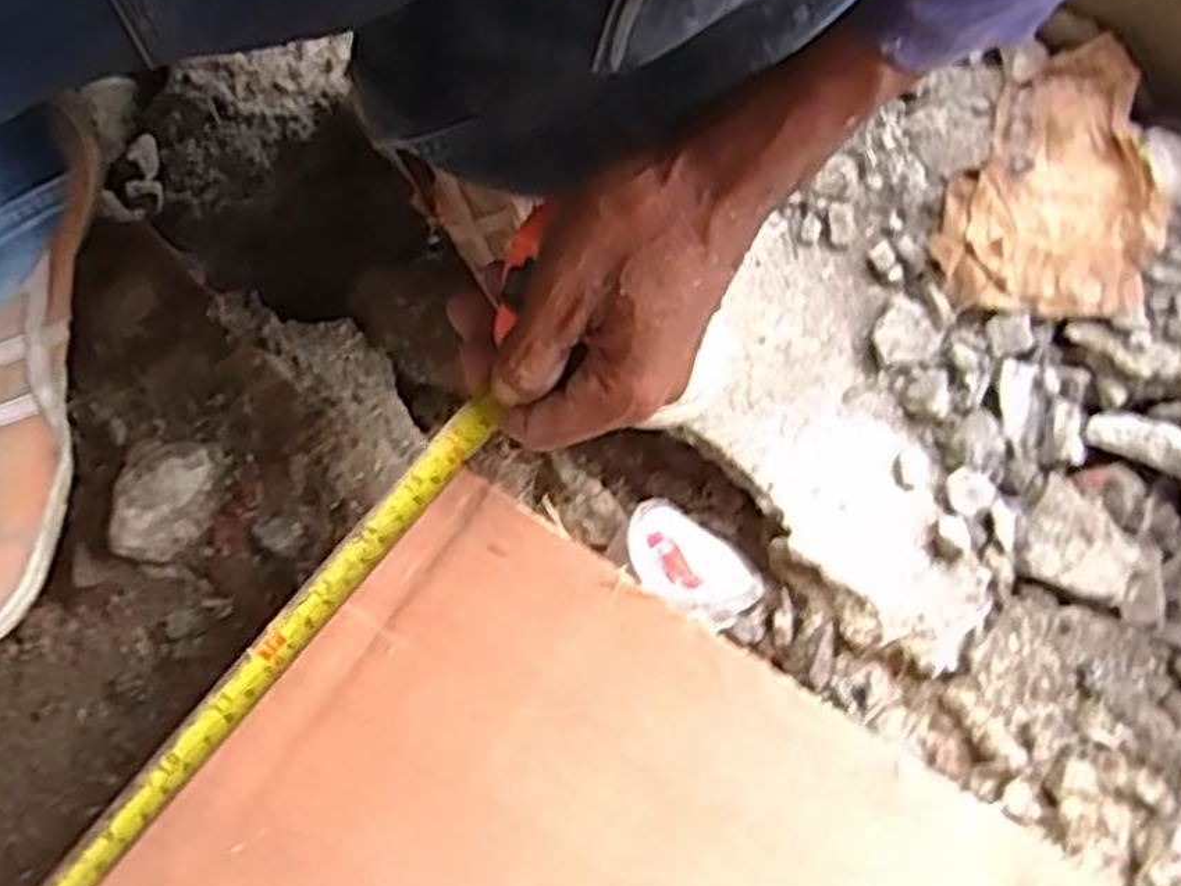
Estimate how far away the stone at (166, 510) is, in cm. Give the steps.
Edge pixels: (157, 440), (157, 565)
Real size ≈ 5.6 cm
Size in pixels = 565 − 440 = 125 px
Focal length ≈ 990 px
Distance = focal length × real size ÷ size in pixels = 990 × 5.6 ÷ 125 = 44.4 cm
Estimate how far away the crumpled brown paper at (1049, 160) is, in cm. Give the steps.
Edge pixels: (1096, 34), (1094, 320)
Real size ≈ 17.2 cm
Size in pixels = √((1096 − 1094)² + (320 − 34)²) = 286 px
Distance = focal length × real size ÷ size in pixels = 990 × 17.2 ÷ 286 = 59.5 cm
